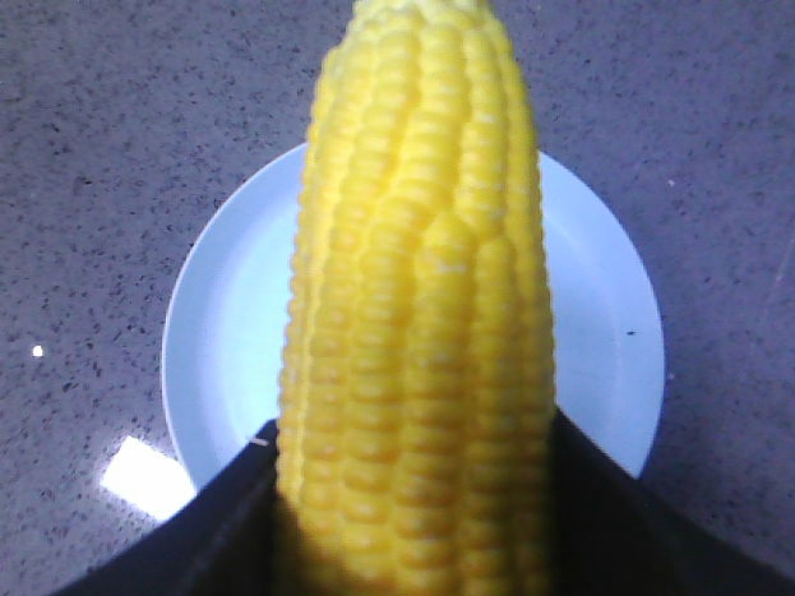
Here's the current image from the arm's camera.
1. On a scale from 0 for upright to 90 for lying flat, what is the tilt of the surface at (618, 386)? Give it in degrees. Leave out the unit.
59
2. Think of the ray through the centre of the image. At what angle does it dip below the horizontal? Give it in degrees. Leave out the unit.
74
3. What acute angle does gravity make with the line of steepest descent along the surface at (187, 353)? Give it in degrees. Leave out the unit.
47
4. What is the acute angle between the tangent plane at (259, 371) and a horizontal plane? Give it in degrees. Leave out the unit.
1
